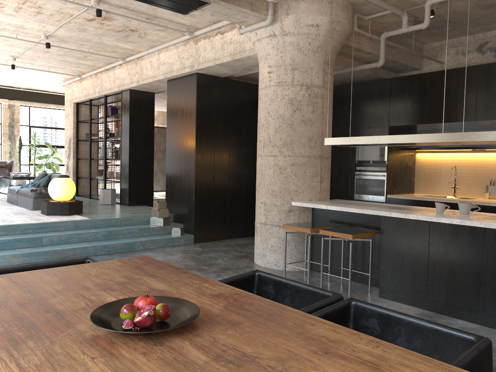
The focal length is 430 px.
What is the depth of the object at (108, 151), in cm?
1128.0
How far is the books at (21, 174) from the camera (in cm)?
1012.6
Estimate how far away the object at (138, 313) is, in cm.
176.8
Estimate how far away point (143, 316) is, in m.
1.66
